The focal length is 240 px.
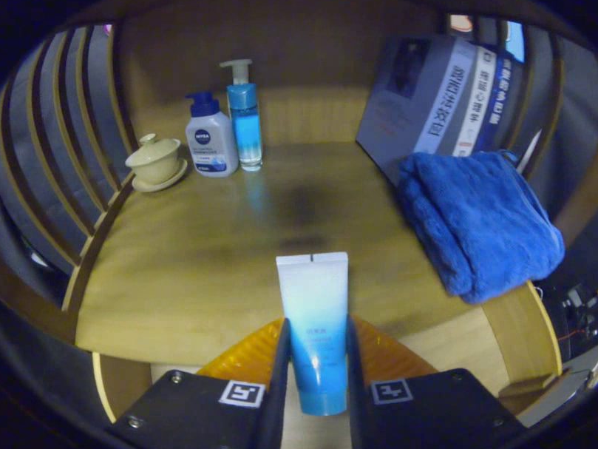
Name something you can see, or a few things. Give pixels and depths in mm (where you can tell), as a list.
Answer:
- open drawer [315,435]
- blue pump bottle [245,117]: 279 mm
- folded blue towel [477,224]: 164 mm
- white-to-blue squeeze tube [313,309]
- wooden countertop [196,250]: 228 mm
- white pump bottle [210,137]: 276 mm

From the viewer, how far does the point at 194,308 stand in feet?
0.591

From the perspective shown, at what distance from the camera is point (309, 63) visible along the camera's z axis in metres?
0.286

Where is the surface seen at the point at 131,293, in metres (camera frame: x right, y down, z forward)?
(-0.166, 0.074, 0.185)

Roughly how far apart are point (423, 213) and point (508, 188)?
127 mm

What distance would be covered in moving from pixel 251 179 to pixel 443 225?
24.3 centimetres

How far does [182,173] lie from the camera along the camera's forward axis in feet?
1.037

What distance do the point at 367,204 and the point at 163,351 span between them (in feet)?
0.894

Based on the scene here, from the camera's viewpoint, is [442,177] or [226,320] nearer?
[226,320]

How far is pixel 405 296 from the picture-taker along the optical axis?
7.24 inches

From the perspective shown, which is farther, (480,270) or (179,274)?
(179,274)

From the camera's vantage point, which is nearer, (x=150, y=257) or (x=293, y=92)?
(x=150, y=257)

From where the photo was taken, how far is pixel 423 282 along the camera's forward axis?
0.192 m

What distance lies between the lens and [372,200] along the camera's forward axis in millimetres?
283

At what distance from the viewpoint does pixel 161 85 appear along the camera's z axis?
26.1 centimetres

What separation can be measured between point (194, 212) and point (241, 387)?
24.6 cm

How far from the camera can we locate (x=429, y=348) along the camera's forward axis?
0.150 meters

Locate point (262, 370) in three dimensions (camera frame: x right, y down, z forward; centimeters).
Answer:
(-1.7, 6.8, 8.1)
